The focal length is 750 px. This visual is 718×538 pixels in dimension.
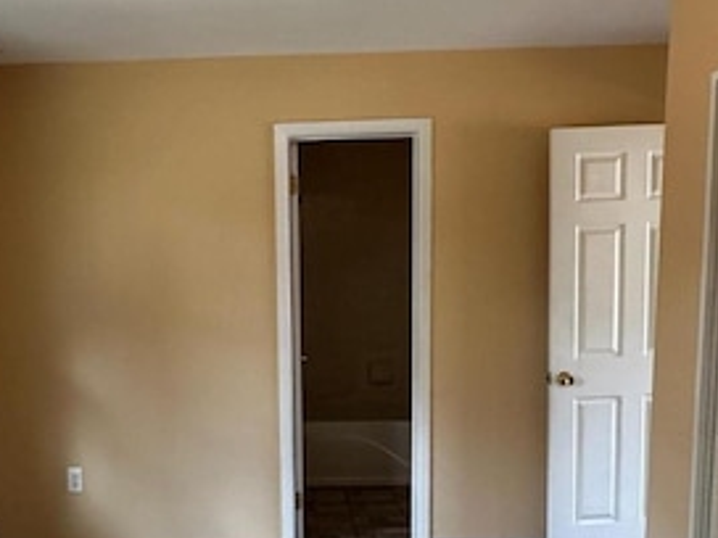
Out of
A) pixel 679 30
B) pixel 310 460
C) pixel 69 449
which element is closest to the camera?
pixel 679 30

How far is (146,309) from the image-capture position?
3369mm

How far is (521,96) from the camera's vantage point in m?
3.53

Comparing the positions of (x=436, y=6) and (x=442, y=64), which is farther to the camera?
(x=442, y=64)

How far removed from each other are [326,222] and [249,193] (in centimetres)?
168

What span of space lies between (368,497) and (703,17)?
310 centimetres

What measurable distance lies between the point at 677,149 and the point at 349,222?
8.82ft

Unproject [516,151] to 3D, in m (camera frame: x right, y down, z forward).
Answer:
(0.66, -0.49, 3.52)

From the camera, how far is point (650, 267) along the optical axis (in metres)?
3.44

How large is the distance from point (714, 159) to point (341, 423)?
309 cm

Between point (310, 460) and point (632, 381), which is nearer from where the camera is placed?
point (632, 381)

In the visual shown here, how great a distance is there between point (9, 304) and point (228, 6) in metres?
1.68

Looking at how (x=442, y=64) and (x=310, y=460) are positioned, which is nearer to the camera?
(x=442, y=64)

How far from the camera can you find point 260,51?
3.35 meters

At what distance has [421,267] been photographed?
346cm

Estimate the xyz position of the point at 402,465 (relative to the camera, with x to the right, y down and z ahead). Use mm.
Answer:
(268, 1316, 4923)

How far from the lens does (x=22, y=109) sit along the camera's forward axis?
331 cm

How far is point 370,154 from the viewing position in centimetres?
506

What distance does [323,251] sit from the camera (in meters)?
5.06

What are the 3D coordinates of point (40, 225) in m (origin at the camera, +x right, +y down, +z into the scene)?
(-1.47, -0.20, 3.32)

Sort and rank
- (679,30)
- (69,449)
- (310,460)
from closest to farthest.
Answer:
1. (679,30)
2. (69,449)
3. (310,460)

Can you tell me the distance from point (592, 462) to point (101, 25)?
2736 mm

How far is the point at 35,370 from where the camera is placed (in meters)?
3.33
